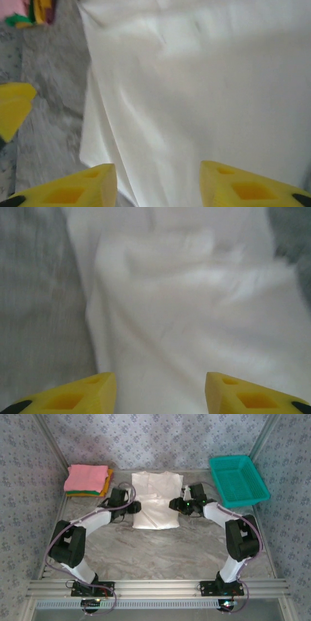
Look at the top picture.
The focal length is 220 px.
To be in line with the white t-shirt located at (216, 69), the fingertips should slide 0.05 metres to the right.
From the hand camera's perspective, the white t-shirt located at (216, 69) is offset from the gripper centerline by 0.01 metres up.
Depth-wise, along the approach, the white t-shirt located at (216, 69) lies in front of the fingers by 0.10 metres.
